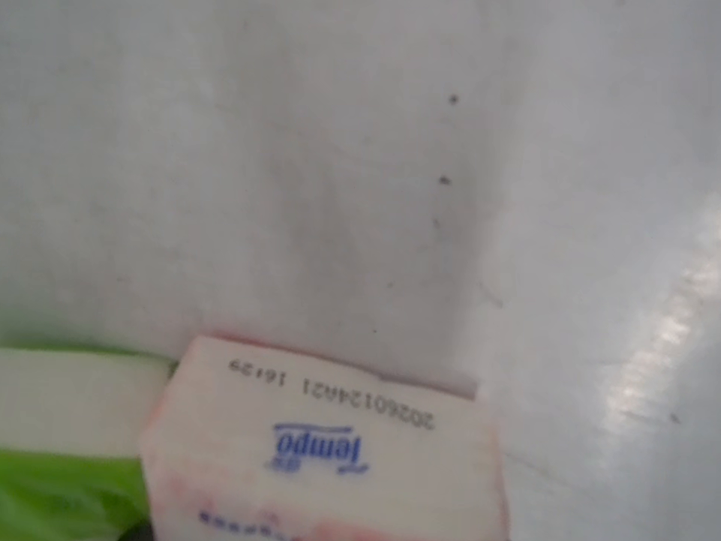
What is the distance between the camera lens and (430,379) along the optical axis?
0.089 meters

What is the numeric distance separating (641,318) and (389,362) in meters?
0.038

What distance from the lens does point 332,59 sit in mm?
64

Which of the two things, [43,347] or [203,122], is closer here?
[203,122]

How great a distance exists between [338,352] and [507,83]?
0.158ft

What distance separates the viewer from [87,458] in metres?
0.076

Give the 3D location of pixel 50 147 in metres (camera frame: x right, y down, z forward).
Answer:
(-0.049, -0.018, 0.075)

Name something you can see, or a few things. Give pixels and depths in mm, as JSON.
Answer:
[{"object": "pink packet", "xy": [313, 465], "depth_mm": 76}]

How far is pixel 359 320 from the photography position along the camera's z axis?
84 mm

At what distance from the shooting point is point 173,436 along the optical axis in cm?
7.4

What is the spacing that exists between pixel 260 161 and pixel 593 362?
5.9 cm

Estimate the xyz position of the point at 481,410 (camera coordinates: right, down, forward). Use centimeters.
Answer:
(2.0, 2.2, 8.9)

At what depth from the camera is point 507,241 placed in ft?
0.243

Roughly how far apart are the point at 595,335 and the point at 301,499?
50 mm

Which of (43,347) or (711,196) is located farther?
(43,347)

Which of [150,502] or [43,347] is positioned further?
[43,347]

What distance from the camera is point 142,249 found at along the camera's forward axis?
83mm

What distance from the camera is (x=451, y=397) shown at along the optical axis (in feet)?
0.292
